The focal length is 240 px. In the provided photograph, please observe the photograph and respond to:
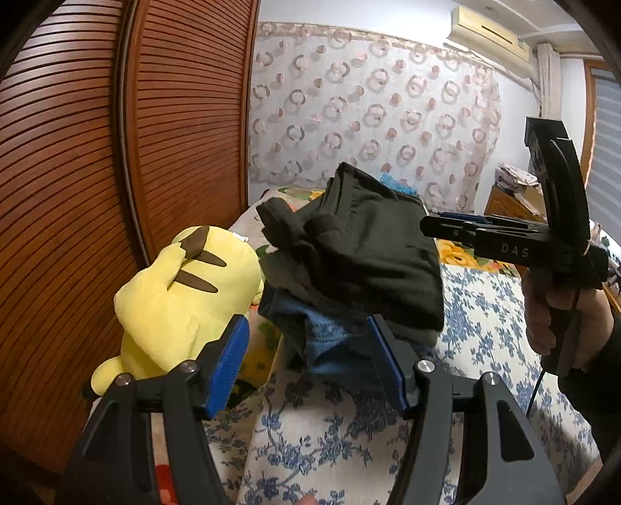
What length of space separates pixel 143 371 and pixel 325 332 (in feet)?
1.115

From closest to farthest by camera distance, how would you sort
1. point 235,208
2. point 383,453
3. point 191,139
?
point 383,453 → point 191,139 → point 235,208

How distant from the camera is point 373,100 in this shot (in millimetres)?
1569

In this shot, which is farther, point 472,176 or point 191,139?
point 472,176

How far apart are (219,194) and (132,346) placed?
75.8cm

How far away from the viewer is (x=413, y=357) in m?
0.080

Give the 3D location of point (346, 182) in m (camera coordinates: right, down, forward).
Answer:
(0.043, -0.087, 0.265)

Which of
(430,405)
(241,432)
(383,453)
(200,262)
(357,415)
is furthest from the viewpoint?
(200,262)

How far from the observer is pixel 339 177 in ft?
0.910

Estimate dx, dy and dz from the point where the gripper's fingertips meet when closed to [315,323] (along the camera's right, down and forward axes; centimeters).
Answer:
(0.4, 0.8, 2.3)

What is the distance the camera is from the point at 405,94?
1492mm

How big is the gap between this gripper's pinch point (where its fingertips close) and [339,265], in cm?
4.4

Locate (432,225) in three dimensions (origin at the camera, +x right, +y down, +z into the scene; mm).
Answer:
(106, -28, 184)

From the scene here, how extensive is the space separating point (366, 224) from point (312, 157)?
1897mm

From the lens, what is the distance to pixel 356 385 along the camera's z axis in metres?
0.196

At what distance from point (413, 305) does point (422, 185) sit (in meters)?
2.077

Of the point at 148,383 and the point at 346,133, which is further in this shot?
the point at 346,133

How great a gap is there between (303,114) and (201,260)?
1753mm

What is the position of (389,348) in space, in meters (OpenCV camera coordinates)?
(0.032, 0.036, 0.086)

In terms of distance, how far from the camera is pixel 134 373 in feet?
0.961

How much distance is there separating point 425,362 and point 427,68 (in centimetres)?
221.2

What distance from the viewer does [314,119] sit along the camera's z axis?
173.0 centimetres

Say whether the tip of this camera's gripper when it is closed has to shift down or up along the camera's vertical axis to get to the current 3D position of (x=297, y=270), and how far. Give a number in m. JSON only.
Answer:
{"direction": "up", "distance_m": 0.026}

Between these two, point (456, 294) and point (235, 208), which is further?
point (235, 208)

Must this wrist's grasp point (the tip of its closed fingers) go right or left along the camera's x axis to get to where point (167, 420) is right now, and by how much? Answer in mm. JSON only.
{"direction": "left", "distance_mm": 39}

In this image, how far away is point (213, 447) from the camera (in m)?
0.248

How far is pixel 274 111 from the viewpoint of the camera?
1.723 metres
